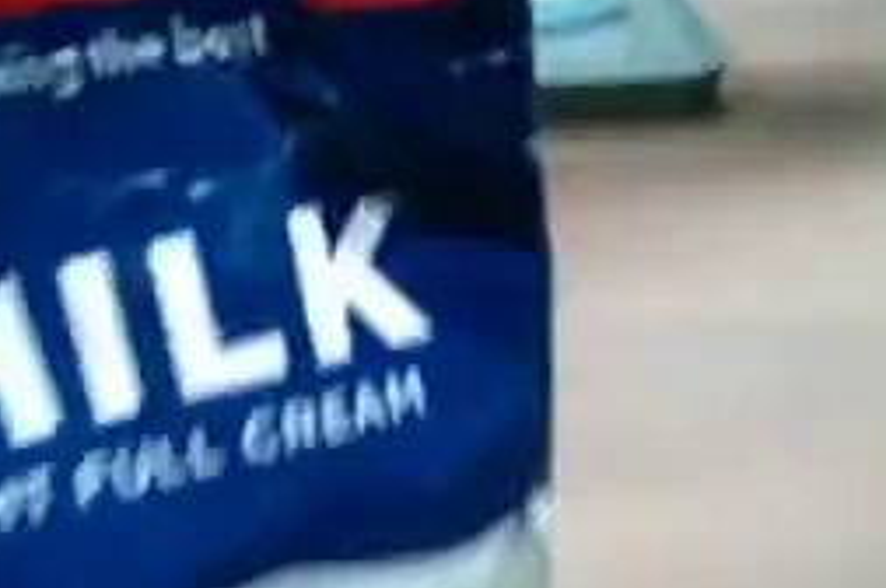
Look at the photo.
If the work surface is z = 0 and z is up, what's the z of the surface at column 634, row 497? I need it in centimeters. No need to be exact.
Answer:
0 cm.
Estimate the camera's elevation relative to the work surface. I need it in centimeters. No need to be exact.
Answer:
17 cm.
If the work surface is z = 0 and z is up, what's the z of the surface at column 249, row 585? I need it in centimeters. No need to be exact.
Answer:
11 cm.
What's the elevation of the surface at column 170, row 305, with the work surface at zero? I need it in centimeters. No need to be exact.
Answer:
13 cm.
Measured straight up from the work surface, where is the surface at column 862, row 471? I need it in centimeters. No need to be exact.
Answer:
0 cm.
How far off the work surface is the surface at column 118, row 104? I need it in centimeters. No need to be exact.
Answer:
15 cm.
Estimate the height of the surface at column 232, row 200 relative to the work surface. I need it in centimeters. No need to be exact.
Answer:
14 cm.
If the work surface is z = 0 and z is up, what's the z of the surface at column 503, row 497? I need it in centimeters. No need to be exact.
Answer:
11 cm.
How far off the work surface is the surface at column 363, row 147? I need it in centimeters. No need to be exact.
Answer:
14 cm.
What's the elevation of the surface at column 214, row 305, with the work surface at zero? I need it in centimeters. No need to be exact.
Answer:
13 cm.
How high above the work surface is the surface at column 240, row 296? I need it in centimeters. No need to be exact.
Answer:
13 cm.
